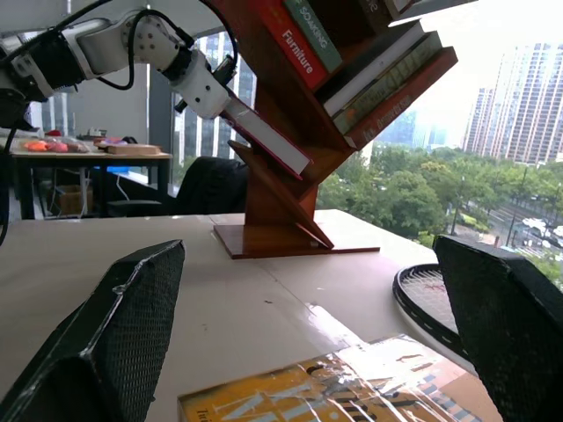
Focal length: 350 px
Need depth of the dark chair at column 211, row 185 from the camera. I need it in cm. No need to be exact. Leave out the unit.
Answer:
99
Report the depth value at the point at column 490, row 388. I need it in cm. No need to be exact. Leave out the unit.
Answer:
7
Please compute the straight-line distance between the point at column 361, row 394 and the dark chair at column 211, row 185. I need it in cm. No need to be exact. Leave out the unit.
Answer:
80
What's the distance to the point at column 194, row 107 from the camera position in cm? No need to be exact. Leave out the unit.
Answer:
44
